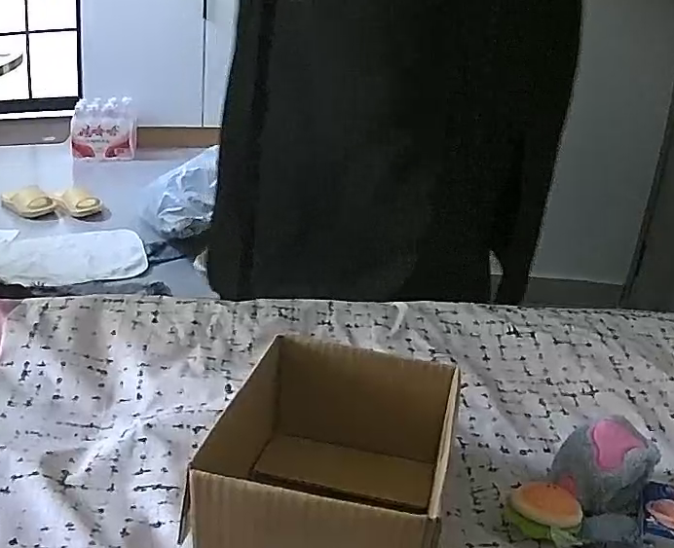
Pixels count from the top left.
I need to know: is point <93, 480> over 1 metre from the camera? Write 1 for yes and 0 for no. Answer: 0
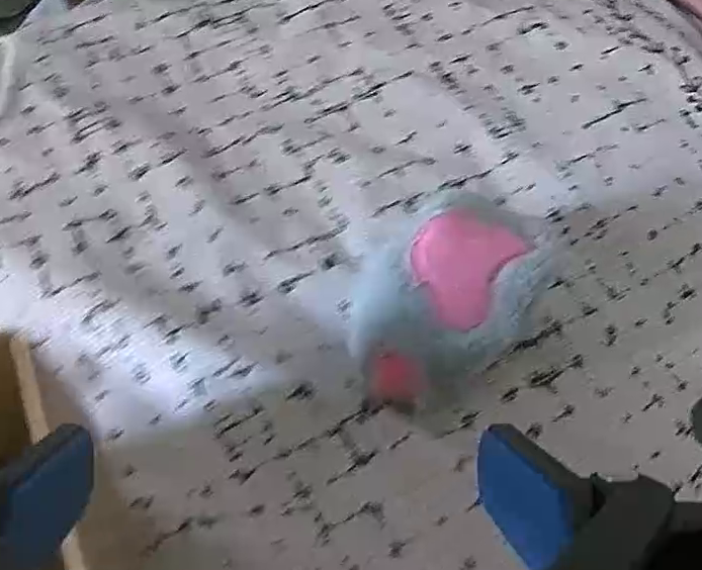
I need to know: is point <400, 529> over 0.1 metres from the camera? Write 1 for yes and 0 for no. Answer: 1
